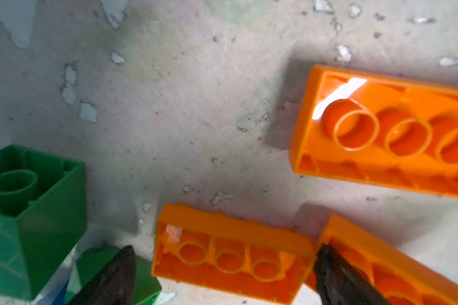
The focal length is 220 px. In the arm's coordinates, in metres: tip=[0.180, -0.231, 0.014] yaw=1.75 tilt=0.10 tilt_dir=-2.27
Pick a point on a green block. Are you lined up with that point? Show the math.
Green block: at (5, 219)
Spot straight below the gripper: (222, 251)
Offset right in the image ≈ -0.064 m
Offset up in the image ≈ 0.035 m
Image right, in the arm's axes = (cos(yaw), sin(yaw)) = (cos(1.75), sin(1.75)) = (-0.178, 0.984)
Image up, in the arm's axes = (-sin(yaw), cos(yaw)) = (-0.984, -0.178)
Move = offset right * image right + offset up * image up = -0.064 * (-0.178, 0.984) + 0.035 * (-0.984, -0.178) = (-0.023, -0.069) m
Target = tip + move = (0.180, -0.231) + (-0.023, -0.069) = (0.157, -0.300) m
Distance to move = sqrt((-0.023)^2 + (-0.069)^2) = 0.073 m
Lined up (within 0.02 m)? 0.073 >= 0.02, so no
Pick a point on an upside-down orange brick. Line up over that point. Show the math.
Upside-down orange brick: at (231, 255)
Spot straight below the gripper: (222, 251)
Offset right in the image ≈ 0.004 m
Offset up in the image ≈ -0.002 m
Image right, in the arm's axes = (cos(yaw), sin(yaw)) = (cos(1.75), sin(1.75)) = (-0.178, 0.984)
Image up, in the arm's axes = (-sin(yaw), cos(yaw)) = (-0.984, -0.178)
Move = offset right * image right + offset up * image up = 0.004 * (-0.178, 0.984) + (-0.002) * (-0.984, -0.178) = (0.001, 0.004) m
Target = tip + move = (0.180, -0.231) + (0.001, 0.004) = (0.181, -0.227) m
Distance to move = sqrt(0.001^2 + 0.004^2) = 0.004 m
Lined up before moving (within 0.02 m)? 0.004 < 0.02, so yes
